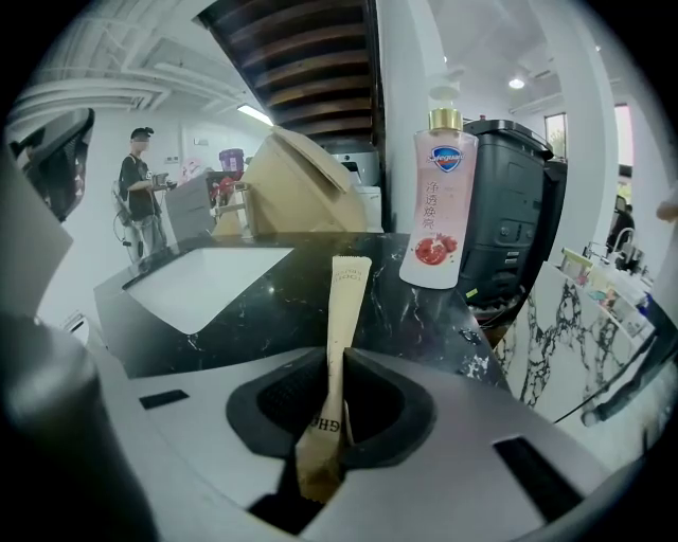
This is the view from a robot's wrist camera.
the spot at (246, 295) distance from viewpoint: 8.0 inches
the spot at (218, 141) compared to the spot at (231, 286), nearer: the spot at (231, 286)
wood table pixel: not in frame
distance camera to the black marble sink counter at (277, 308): 7.0 inches
